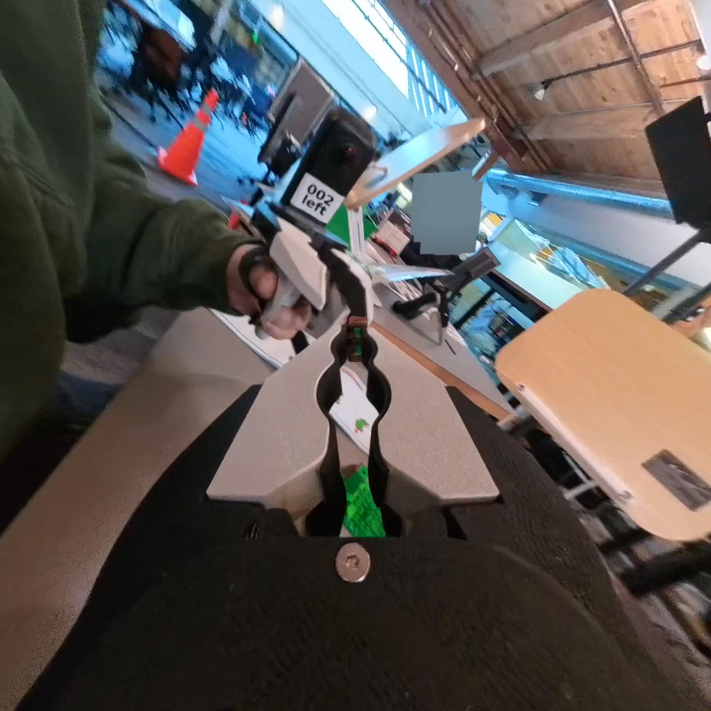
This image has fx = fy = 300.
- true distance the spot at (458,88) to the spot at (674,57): 3.01 meters.
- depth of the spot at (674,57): 2.70 meters.
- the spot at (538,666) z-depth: 0.04 meters.
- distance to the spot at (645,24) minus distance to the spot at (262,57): -1.98 meters.
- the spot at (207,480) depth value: 0.07 meters.
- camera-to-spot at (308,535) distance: 0.26 meters.
